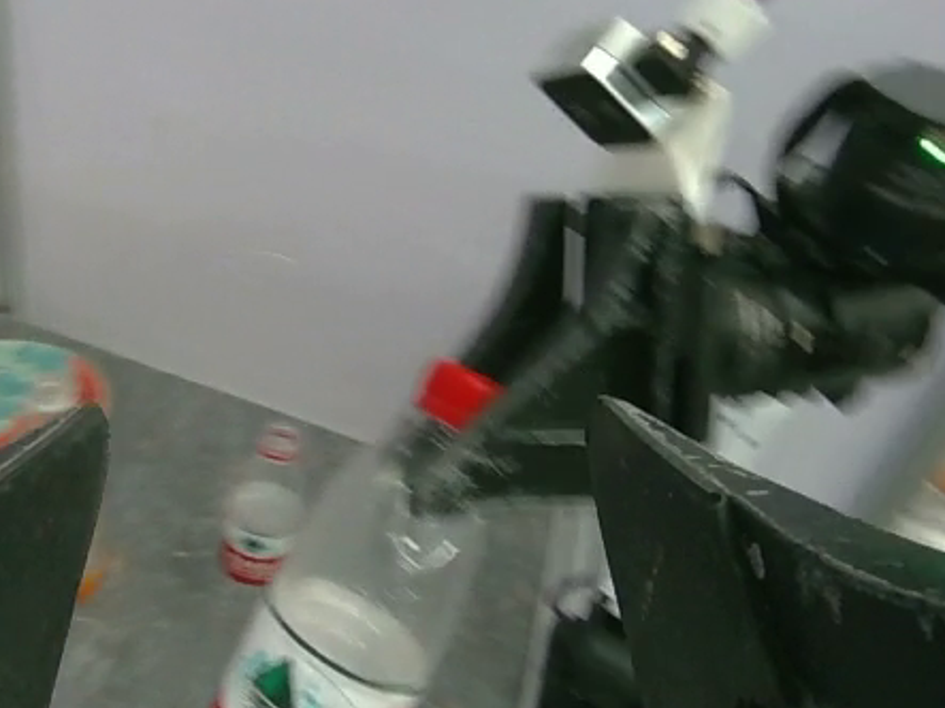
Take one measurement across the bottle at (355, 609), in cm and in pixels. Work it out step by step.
True size ≈ 5.9 cm
Opposite edges: (281, 572), (441, 652)
Apparent size = √((441 − 281)² + (652 − 572)²) = 179 px
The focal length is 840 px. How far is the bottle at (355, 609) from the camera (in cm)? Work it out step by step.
Distance from the camera = focal length × true size ÷ apparent size = 840 × 5.9 ÷ 179 = 27.7 cm
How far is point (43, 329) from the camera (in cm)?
101.5
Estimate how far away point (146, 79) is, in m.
0.869
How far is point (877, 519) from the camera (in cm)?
82.1
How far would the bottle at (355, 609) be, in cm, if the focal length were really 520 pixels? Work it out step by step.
Distance from the camera = focal length × true size ÷ apparent size = 520 × 5.9 ÷ 179 = 17.1 cm
